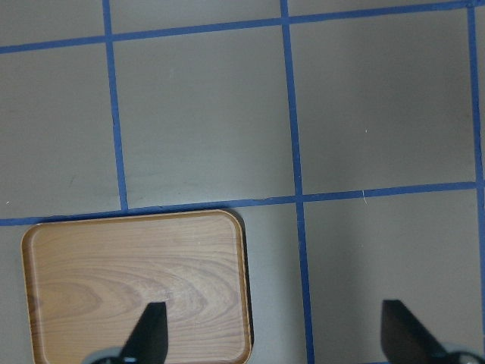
Figure out the distance from the fingertips to the tray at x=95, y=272. A rough figure will do. -> 41 cm
